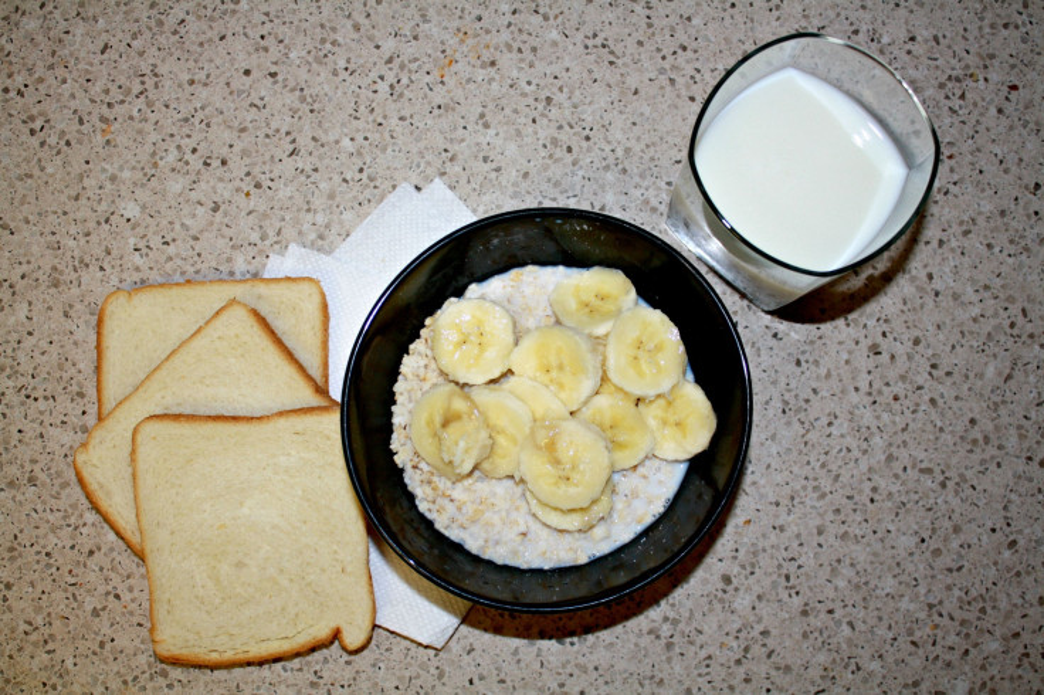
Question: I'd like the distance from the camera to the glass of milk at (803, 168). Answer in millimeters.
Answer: 443 mm.

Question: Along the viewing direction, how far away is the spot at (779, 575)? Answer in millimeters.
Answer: 479 mm.

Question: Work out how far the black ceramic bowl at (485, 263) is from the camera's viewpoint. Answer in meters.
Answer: 0.459 m.

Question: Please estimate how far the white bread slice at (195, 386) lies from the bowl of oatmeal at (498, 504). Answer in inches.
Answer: 5.5 in.

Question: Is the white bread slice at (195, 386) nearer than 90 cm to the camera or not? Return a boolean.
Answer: True

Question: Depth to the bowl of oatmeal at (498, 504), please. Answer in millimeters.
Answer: 441 mm.

